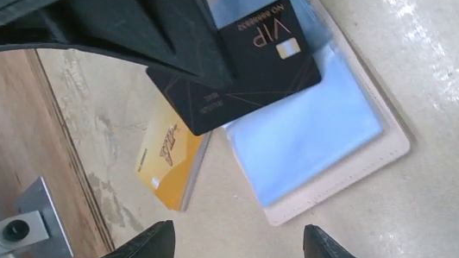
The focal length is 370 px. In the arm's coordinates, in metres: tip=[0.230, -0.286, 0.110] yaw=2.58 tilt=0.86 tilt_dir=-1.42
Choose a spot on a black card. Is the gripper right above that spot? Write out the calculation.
Black card: pixel (273, 61)
Where the gripper would land: (341, 183)
Gap right in the image ≈ -0.030 m
Gap up in the image ≈ 0.070 m
Image right, in the arm's axes = (cos(yaw), sin(yaw)) = (cos(2.58), sin(2.58)) = (-0.846, 0.533)
Image up, in the arm's axes = (-sin(yaw), cos(yaw)) = (-0.533, -0.846)
Move = gap right × image right + gap up × image up = -0.030 × (-0.846, 0.533) + 0.070 × (-0.533, -0.846) = (-0.012, -0.075) m
Target = tip + move = (0.230, -0.286) + (-0.012, -0.075) = (0.218, -0.361) m
Distance to move = √((-0.012)² + (-0.075)²) = 0.076 m
Lined up (within 0.02 m)? 0.076 ≥ 0.02, so no
